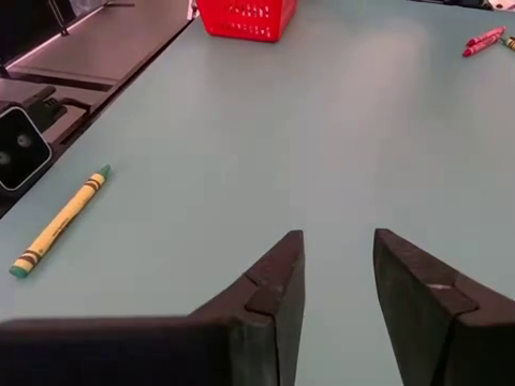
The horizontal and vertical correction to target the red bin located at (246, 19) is 7.9 centimeters to the left and 10.1 centimeters up.
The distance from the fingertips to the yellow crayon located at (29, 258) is 18.7 centimeters.
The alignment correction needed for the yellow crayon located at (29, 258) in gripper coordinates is 16.6 centimeters to the left and 4.8 centimeters down.
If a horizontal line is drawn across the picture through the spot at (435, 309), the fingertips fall above it.
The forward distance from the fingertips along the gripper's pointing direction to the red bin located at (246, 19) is 34.6 centimeters.
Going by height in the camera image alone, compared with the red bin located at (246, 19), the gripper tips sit lower.
